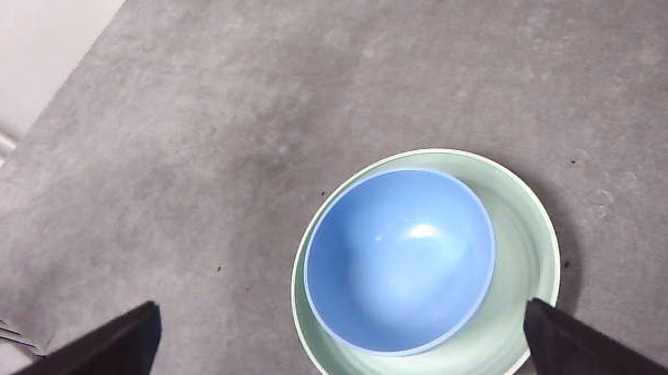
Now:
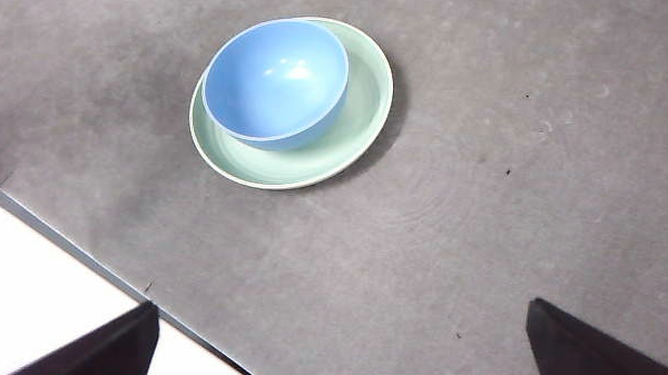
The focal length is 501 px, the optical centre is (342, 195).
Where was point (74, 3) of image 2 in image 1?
[103, 148]
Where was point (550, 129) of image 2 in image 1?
[610, 200]
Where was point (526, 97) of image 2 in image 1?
[572, 163]
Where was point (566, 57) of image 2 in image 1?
[613, 103]
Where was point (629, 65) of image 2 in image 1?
out of view
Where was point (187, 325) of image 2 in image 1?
out of view
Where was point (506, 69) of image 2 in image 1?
[540, 133]
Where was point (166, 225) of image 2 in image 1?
out of view
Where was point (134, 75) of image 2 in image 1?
[156, 212]
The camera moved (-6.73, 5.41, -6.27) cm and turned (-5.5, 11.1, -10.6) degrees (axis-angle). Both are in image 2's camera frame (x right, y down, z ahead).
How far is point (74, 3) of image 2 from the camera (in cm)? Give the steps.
In image 1: (103, 148)
Lens distortion: small
Corrected for the turn = (103, 148) rotated by (5.5, -11.1, 10.6) degrees = (-16, 31)
Parallax in x = -16 - 74 = -90 px
Pixels from centre = -16 - 342 = -358 px
Depth = (focal length · move right - pixels from centre · move ahead) / parallax = (501 · (-6.73) - (-358) · (-6.27)) / (-90) = (-3371.73 - 2244.66) / (-90) = -5616.39 / (-90) = 62.4 cm
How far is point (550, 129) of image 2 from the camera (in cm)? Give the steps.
In image 1: (610, 200)
Lens distortion: small
Corrected for the turn = (610, 200) rotated by (5.5, -11.1, 10.6) degrees = (495, 190)
Parallax in y = 190 - 129 = 61 px
Pixels from centre = 190 - 195 = -5 px
Depth = (focal length · move down - pixels from centre · move ahead) / parallax = (501 · 5.41 - (-5) · (-6.27)) / 61 = (2710.41 - 31.35) / 61 = 2679.06 / 61 = 43.9 cm
